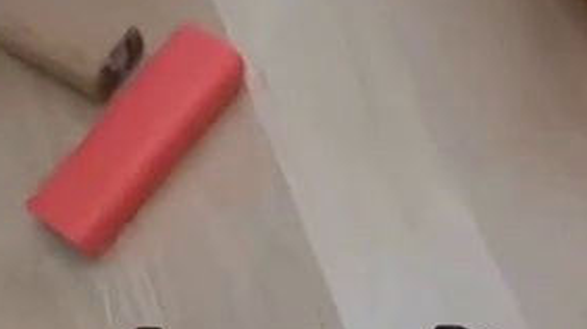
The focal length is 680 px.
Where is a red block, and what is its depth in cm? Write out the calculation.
Location: (161, 113)
Opposite edges: (58, 233), (222, 39)
Size in pixels = √((222 − 58)² + (233 − 39)²) = 254 px
Actual size ≈ 7.5 cm
Depth = focal length × actual size / size in pixels = 680 × 7.5 / 254 = 20.1 cm
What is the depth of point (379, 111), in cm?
20.5
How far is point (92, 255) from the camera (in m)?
0.192
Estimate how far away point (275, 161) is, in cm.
20.3
